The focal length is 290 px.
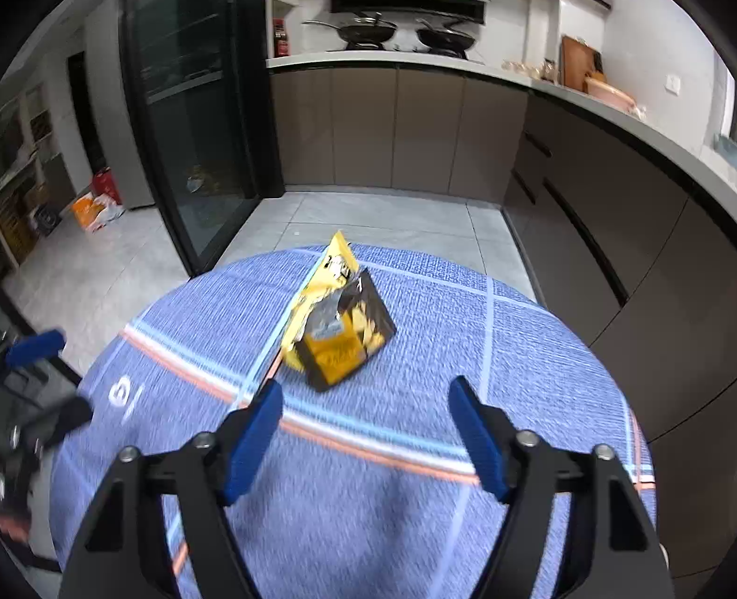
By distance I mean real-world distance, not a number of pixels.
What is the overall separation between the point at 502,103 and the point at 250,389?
1.493 metres

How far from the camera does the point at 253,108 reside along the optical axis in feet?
3.712

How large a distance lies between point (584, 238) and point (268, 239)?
1274mm

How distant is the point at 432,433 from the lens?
178 millimetres

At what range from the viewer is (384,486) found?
154 millimetres

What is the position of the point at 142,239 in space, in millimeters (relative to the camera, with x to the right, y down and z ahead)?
(-1404, -382, 1369)

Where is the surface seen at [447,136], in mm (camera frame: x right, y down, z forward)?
(386, -804, 1228)

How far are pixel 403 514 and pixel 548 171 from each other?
4.021ft

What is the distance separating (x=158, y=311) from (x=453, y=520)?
12.53 inches

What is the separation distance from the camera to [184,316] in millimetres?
240

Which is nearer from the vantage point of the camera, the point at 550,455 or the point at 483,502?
the point at 550,455

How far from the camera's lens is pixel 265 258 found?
0.293 m

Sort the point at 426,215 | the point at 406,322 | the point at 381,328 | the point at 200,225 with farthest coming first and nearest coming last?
the point at 426,215
the point at 200,225
the point at 406,322
the point at 381,328

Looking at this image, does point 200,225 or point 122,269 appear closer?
point 200,225

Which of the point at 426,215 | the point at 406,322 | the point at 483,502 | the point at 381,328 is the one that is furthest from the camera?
the point at 426,215

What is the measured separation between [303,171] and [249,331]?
4.839 feet

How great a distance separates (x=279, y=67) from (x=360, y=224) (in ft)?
3.066

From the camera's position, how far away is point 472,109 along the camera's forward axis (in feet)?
3.591

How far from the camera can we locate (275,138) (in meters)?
1.301

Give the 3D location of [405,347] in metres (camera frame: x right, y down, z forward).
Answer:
(0.029, 0.038, 0.225)

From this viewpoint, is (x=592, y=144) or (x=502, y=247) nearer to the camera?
(x=592, y=144)

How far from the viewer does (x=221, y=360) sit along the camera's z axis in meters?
0.213

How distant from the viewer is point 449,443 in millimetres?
173
